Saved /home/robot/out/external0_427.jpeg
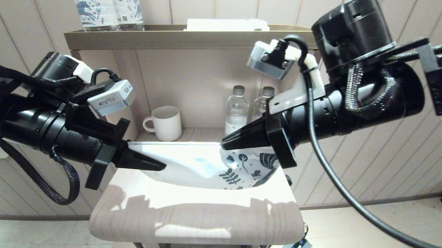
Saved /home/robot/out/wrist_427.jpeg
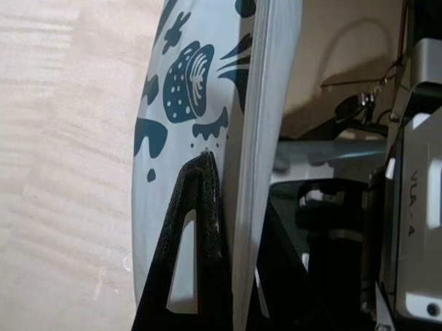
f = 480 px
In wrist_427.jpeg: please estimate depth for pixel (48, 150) 28.0 centimeters
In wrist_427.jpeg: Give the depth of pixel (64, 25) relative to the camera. 31.1 centimeters
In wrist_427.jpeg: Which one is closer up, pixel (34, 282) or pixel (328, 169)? Pixel (34, 282)
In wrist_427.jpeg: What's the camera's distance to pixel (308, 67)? 123.7 centimeters
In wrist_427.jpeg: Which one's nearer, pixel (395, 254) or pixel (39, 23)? Pixel (39, 23)
